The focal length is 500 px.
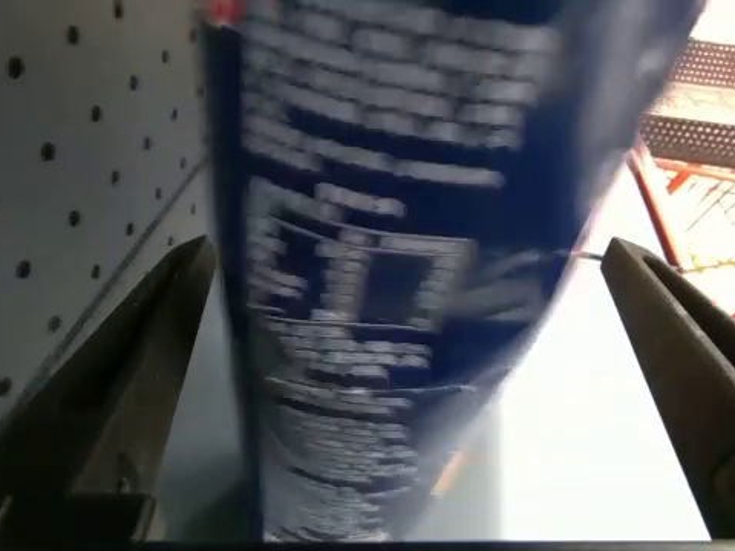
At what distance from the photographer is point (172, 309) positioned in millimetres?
95

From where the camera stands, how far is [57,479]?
64 mm

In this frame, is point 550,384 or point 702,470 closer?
point 702,470

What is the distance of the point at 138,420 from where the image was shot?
0.081m

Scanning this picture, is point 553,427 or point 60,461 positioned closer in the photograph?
point 60,461

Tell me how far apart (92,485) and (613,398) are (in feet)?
0.847

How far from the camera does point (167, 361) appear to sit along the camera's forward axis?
0.305 feet

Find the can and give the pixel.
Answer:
[386, 230]

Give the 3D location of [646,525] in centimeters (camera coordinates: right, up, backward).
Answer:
(12.2, -10.9, -21.4)

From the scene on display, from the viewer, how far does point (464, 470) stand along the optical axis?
22.1cm

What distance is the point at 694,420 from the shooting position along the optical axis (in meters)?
0.088

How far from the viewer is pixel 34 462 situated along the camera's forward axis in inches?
2.59

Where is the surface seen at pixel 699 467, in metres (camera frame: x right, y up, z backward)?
(0.058, -0.034, -0.087)

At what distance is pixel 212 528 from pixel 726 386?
17.8 cm

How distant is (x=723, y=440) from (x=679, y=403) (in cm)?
1.2

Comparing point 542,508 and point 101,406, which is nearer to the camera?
point 101,406

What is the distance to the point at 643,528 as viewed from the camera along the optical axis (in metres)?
0.213
